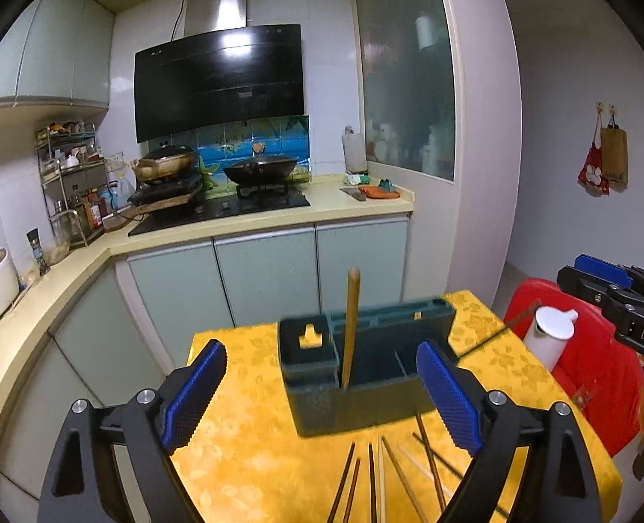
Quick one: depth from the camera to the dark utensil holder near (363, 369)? 304mm
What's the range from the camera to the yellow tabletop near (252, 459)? 270mm
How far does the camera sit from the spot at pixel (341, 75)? 1187mm
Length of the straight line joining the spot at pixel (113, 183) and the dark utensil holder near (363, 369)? 1517mm
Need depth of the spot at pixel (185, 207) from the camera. 1068mm
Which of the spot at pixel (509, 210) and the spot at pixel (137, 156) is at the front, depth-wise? the spot at pixel (509, 210)
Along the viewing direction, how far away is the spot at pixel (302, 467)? 262mm
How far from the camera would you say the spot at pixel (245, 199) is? 1111mm
